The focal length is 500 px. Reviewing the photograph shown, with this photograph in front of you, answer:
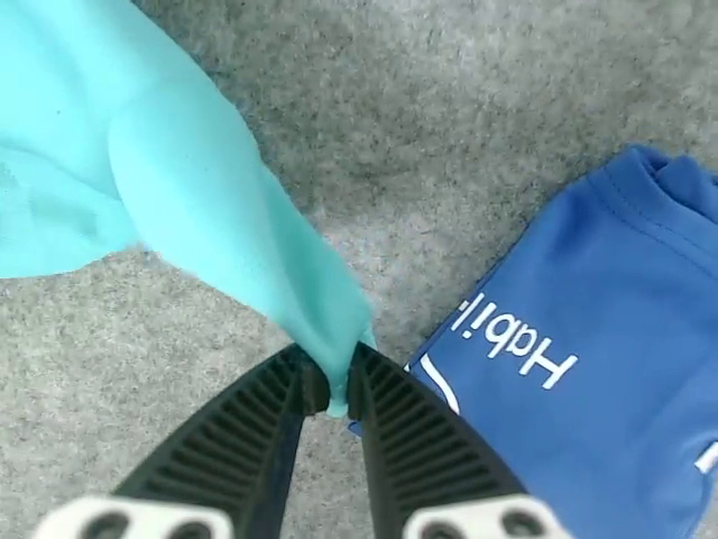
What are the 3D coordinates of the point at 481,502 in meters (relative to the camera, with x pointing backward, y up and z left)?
(-0.078, -0.036, -0.017)

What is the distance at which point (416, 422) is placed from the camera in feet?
0.33

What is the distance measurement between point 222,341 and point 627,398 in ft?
0.58

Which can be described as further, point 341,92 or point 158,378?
point 158,378

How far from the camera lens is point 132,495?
79mm

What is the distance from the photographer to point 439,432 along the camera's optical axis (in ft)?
0.32

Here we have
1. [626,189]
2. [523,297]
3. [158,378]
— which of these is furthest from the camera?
[158,378]

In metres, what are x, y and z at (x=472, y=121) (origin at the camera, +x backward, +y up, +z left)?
(-0.195, 0.057, -0.040)

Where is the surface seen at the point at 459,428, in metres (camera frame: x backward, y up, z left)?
(-0.097, -0.030, -0.017)

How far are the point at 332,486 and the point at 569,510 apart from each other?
110 millimetres

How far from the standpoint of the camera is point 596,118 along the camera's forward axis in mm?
197

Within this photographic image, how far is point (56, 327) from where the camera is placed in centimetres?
21.6

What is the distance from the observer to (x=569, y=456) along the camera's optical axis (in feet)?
0.73

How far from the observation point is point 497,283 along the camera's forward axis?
0.655ft

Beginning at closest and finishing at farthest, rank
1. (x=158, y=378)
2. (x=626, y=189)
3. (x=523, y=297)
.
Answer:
1. (x=626, y=189)
2. (x=523, y=297)
3. (x=158, y=378)

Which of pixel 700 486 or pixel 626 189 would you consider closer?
pixel 626 189

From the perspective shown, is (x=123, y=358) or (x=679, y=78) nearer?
(x=679, y=78)

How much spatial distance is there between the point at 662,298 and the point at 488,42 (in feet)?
0.40

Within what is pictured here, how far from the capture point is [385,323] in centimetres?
22.1

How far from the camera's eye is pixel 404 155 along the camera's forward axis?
0.20 metres

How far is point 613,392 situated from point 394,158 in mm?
136

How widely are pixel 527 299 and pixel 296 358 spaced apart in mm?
112

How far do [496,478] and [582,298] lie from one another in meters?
0.14
